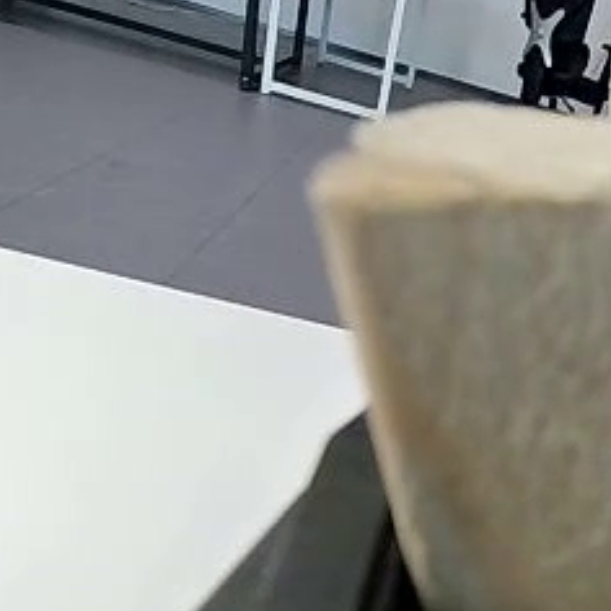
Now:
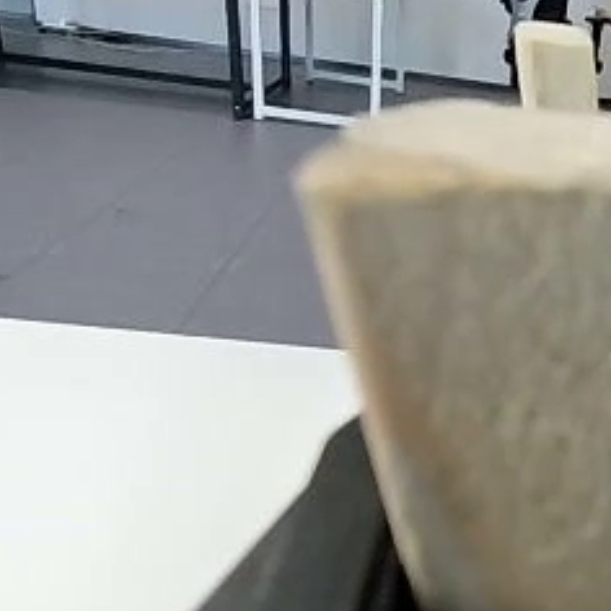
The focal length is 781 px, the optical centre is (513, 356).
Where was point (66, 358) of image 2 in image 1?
[100, 299]
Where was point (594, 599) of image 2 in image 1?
moved
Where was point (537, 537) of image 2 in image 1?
moved
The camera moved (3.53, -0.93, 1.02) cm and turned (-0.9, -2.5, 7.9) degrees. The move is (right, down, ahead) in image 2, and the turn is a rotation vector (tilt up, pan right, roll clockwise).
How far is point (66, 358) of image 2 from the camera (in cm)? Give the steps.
Same point in image 1: (100, 299)
Lens distortion: small
Corrected for the turn = (100, 299) rotated by (0.9, 2.5, -7.9) degrees = (138, 342)
Disparity in x = 138 - 66 = 72 px
Pixels from centre = 138 - 513 = -375 px
Depth = (focal length * move right - pixels from centre * move ahead) / disparity = (781 * 3.53 - (-375) * 1.02) / 72 = (2756.93 - (-382.5)) / 72 = 3139.43 / 72 = 43.6 cm
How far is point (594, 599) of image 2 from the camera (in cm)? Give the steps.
Same point in image 1: it moved, so can't triangulate
Depth by eye ~ 6.4 cm
